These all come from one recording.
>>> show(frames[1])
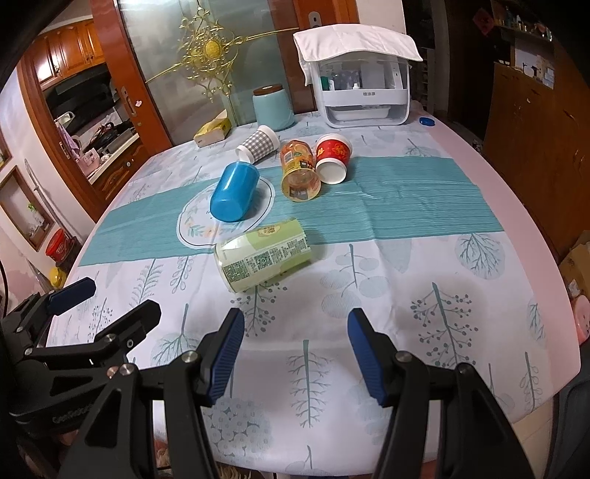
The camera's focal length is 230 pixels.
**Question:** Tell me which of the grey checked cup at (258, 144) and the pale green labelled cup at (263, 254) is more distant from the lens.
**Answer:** the grey checked cup

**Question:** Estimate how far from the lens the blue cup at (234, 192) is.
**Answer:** 13.4 inches

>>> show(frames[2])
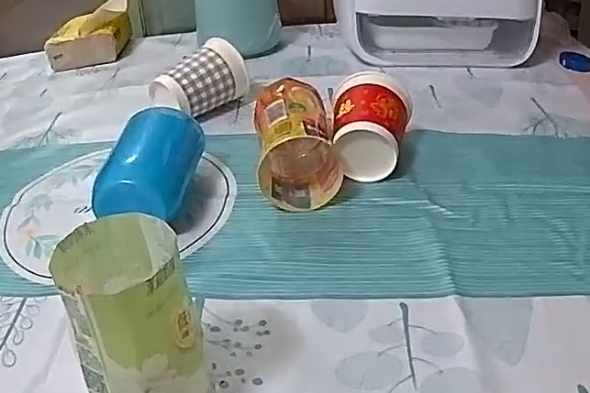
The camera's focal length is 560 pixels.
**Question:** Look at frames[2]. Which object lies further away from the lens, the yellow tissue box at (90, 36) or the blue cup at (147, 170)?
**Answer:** the yellow tissue box

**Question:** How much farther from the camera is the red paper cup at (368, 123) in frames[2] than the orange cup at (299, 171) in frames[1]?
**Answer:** 3.5 inches

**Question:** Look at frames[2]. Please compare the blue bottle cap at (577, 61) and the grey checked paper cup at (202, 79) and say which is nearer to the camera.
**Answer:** the grey checked paper cup

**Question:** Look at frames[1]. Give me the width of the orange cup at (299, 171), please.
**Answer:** 2.0 inches

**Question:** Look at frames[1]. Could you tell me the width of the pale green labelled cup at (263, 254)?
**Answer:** 2.3 inches

